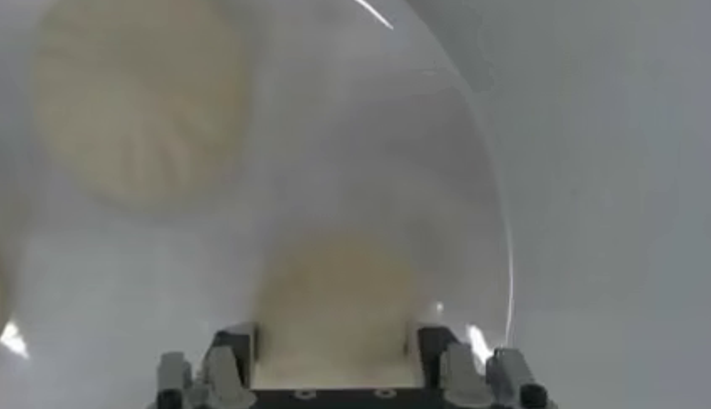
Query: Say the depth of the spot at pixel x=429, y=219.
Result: 261 millimetres
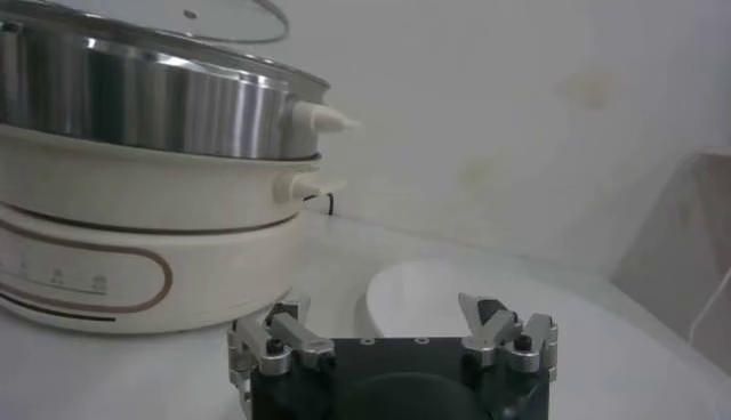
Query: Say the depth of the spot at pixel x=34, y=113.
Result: 230 millimetres
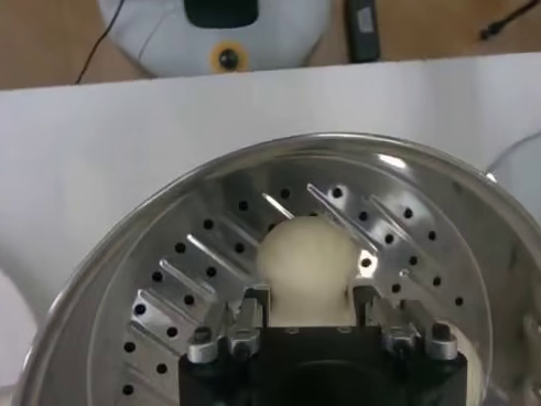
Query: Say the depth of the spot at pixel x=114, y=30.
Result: 858 millimetres
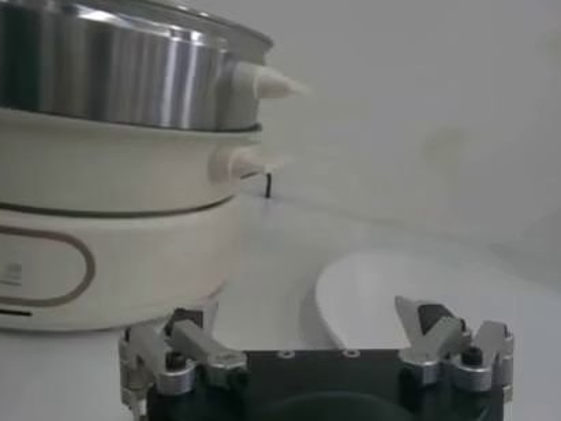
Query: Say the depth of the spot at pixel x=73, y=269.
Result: 277 millimetres
